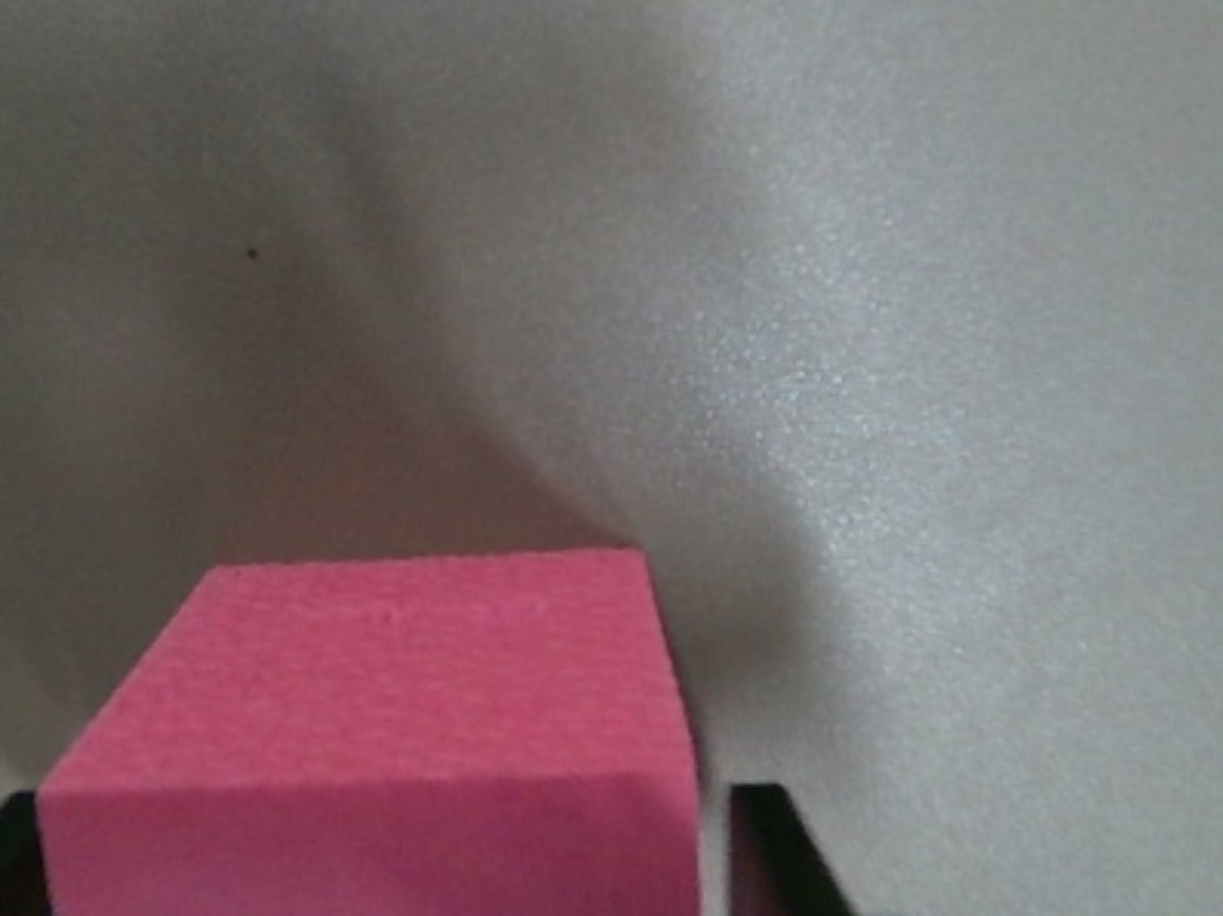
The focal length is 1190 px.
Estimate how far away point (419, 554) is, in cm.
15.8
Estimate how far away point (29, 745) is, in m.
0.164
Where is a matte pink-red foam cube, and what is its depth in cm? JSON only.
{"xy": [373, 831], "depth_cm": 10.1}
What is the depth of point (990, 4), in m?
0.144
